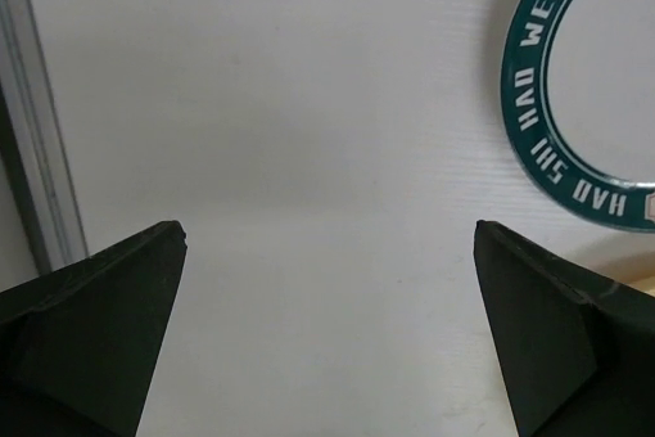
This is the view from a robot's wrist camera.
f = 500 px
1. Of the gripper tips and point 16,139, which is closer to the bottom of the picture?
the gripper tips
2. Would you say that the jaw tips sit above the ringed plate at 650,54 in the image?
no
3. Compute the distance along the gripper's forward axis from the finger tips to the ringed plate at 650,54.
roughly 11.3 cm
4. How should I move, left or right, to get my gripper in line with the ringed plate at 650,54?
right
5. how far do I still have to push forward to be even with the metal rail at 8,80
roughly 14.5 cm
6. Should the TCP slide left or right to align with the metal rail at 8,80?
left
